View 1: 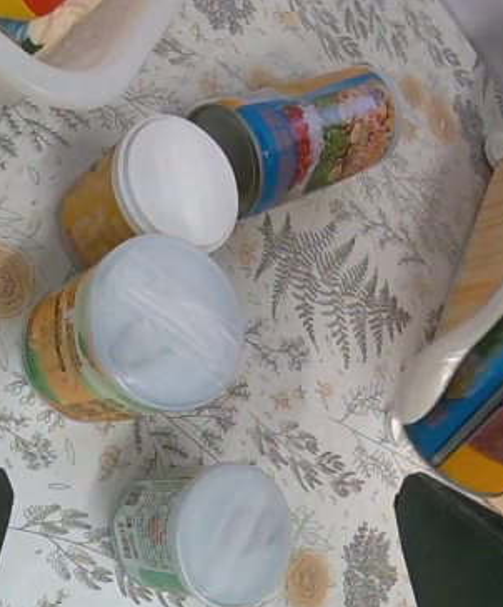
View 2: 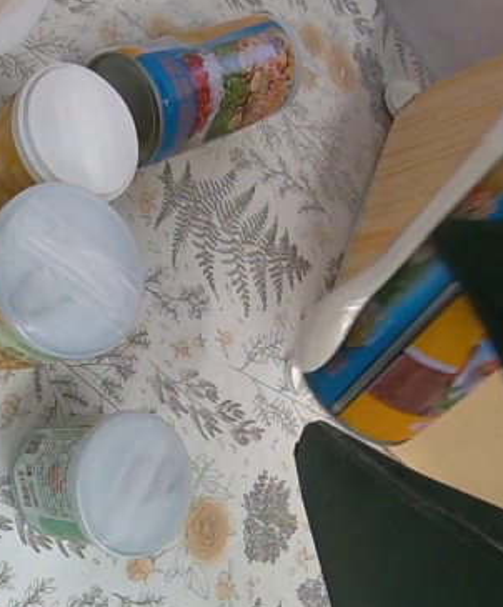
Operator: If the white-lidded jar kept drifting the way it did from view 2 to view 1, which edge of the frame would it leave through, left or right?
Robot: right
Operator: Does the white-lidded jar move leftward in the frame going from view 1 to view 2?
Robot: yes
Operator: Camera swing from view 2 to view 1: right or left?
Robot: left
